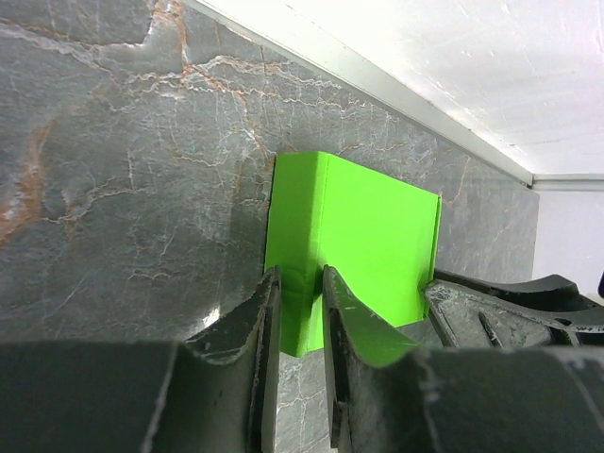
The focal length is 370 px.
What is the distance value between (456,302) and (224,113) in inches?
6.63

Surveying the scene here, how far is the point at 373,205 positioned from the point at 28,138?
0.435 feet

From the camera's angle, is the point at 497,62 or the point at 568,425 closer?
the point at 568,425

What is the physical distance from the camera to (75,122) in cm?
10.0

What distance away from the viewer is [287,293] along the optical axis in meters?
0.147

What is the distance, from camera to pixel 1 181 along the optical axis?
8.9 cm

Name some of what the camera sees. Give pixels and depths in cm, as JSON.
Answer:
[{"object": "box", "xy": [368, 241], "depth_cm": 17.6}]

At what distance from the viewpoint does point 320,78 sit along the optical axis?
175 millimetres

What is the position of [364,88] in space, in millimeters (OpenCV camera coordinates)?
(31, -77, 204)

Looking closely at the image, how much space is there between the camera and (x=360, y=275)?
17.3 centimetres

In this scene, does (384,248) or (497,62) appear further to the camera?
(497,62)

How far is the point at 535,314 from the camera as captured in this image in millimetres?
210

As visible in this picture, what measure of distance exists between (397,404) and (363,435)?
23 millimetres

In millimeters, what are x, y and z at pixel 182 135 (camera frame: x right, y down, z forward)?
(-42, -31, 124)

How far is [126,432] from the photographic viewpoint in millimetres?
30

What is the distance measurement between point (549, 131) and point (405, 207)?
0.259m

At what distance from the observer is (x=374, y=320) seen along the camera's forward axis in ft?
0.301

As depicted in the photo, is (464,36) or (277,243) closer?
(277,243)
